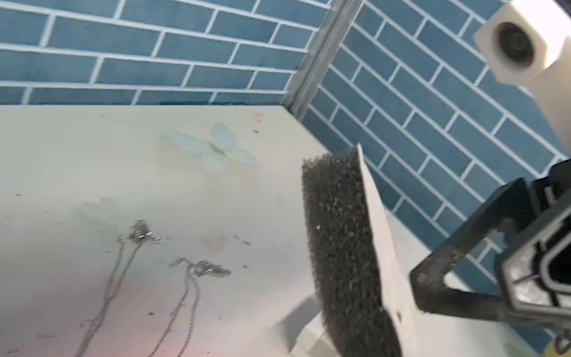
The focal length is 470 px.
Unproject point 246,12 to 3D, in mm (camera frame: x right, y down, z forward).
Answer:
(-49, -214, 659)

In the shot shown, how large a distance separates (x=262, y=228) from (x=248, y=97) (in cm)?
29.8

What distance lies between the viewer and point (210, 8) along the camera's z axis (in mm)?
615

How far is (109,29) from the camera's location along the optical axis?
1.801 feet

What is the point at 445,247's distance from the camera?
18.7 centimetres

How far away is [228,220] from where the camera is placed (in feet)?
1.727

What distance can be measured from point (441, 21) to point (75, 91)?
49.1cm

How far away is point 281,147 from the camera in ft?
2.289

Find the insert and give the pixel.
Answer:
[357,259]

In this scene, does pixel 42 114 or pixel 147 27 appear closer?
pixel 42 114

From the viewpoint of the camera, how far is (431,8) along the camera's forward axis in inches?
27.01

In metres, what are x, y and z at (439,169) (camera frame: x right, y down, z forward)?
(0.243, -0.012, 0.712)

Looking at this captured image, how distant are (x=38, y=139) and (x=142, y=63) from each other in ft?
0.499

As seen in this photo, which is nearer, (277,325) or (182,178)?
(277,325)

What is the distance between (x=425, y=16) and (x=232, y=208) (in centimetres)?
40.6

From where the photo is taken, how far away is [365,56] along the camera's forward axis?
769 mm

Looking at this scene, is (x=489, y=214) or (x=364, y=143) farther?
(x=364, y=143)

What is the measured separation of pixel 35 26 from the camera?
1.645ft
